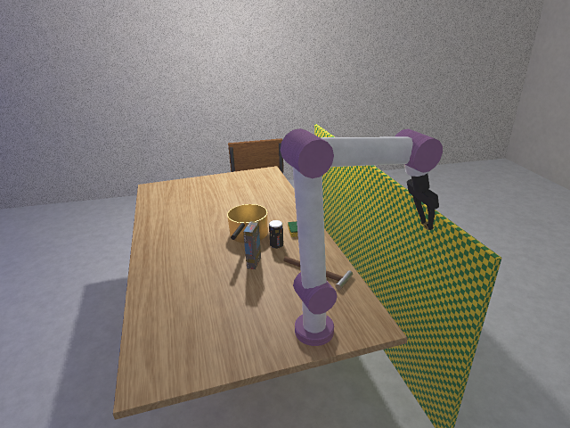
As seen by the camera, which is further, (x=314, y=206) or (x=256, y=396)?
(x=256, y=396)

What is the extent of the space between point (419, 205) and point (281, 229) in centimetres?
67.7

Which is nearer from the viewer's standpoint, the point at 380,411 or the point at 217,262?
the point at 217,262

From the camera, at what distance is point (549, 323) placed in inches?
94.10

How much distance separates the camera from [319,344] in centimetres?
132.2

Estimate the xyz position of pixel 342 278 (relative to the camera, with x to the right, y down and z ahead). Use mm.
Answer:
(236, 266, 1607)

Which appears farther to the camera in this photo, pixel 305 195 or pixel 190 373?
pixel 190 373

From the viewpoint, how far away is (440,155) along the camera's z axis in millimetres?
1176

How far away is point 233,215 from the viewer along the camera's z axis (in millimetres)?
2017

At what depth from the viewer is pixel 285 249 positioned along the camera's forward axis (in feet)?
6.102

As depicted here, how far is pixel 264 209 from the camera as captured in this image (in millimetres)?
1998

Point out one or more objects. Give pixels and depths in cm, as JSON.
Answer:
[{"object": "box", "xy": [252, 244], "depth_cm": 166.2}, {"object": "pot", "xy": [245, 217], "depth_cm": 206.3}, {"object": "hammer", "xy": [329, 275], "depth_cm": 163.9}, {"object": "can", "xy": [276, 234], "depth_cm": 182.4}]

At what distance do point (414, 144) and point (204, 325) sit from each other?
955 millimetres

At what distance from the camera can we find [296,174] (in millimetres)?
1065

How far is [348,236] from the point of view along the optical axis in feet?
8.138

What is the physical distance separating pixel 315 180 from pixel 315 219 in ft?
0.399

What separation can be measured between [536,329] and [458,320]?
1201 mm

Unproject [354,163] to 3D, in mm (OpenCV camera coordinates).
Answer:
(197, -142, 1099)
